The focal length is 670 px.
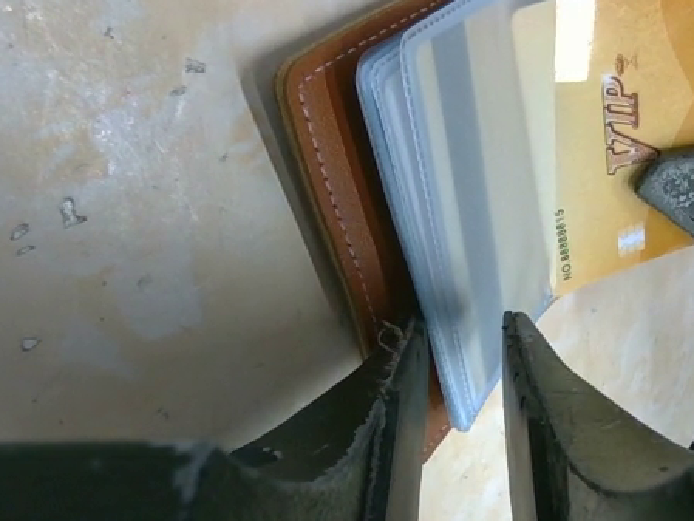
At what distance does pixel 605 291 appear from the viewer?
22.8 cm

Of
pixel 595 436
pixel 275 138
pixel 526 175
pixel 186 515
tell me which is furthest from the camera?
pixel 526 175

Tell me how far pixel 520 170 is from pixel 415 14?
0.05 metres

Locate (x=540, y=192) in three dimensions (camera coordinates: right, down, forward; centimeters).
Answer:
(4.8, -1.7, 16.1)

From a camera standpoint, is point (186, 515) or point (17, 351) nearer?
point (186, 515)

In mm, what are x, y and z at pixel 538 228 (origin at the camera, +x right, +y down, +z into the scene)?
(49, -8, 165)

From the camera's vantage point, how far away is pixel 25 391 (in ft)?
0.34

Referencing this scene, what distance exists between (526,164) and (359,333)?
5.6 centimetres

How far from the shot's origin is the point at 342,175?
0.404ft

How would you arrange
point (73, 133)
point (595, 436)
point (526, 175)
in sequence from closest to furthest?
point (595, 436)
point (73, 133)
point (526, 175)

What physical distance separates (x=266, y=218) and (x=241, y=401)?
34 mm

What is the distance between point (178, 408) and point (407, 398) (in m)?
0.04

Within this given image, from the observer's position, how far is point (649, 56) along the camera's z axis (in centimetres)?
15.3

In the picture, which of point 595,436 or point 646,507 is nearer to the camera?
point 646,507

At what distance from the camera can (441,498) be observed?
18.3cm

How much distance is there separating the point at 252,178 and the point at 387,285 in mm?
36

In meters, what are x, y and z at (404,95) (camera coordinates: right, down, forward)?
(0.010, -0.030, 0.119)

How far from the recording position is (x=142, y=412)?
116mm

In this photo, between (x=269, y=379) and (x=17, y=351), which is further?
(x=269, y=379)

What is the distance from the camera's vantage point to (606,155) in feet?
0.54

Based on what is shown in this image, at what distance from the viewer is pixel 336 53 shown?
11.7 cm

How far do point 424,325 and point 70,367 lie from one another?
2.63 inches

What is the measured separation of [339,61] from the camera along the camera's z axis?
0.383ft
